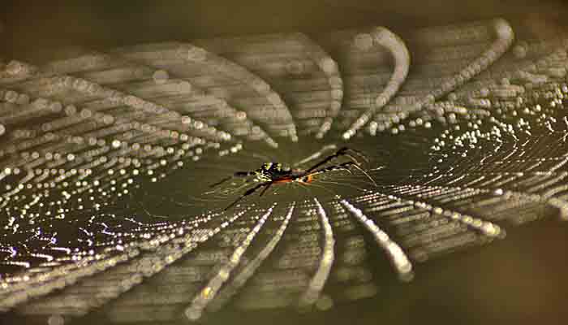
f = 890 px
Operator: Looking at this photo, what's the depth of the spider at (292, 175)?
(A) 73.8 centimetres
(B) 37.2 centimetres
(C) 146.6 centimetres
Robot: (B) 37.2 centimetres
